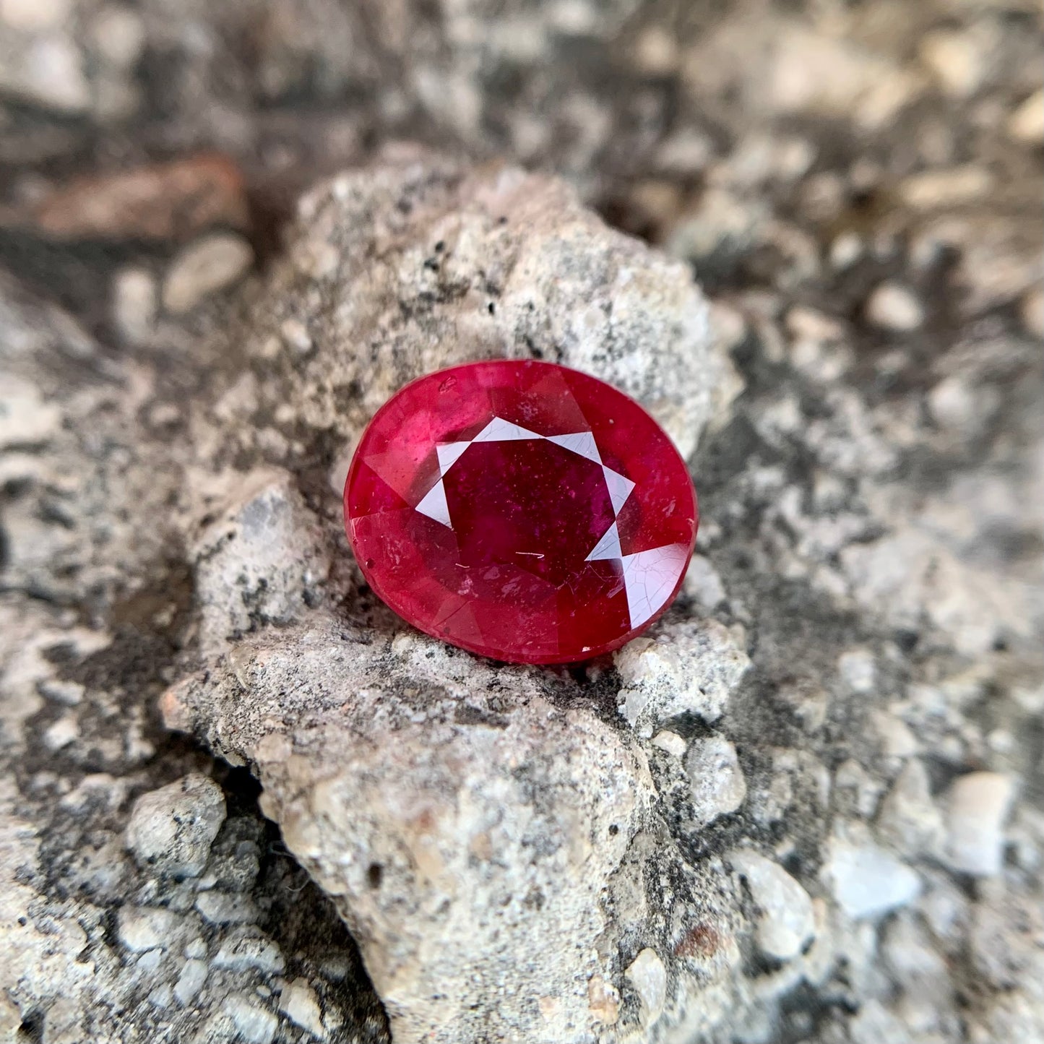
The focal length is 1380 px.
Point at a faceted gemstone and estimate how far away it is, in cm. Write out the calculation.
Position in the image: (520, 511)
Endpoints: (351, 469), (689, 551)
Size in pixels = √((689 − 351)² + (551 − 469)²) = 348 px
Actual size ≈ 1.1 cm
Distance = focal length × actual size / size in pixels = 1380 × 1.1 / 348 = 4.4 cm
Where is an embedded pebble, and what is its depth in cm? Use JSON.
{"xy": [776, 905], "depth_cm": 4.4}
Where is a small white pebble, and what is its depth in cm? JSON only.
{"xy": [977, 821], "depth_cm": 4.7}
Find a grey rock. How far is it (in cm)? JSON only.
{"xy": [176, 826], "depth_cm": 4.2}
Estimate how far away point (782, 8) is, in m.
0.060
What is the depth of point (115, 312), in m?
0.054
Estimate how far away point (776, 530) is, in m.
0.050
